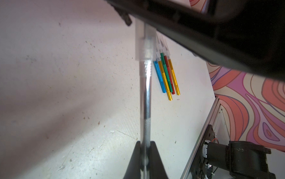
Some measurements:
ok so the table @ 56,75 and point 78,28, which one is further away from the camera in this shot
point 78,28
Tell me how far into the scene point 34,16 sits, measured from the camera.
about 0.119 metres
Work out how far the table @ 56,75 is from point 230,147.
about 0.413 metres
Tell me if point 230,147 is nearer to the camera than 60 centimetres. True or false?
true
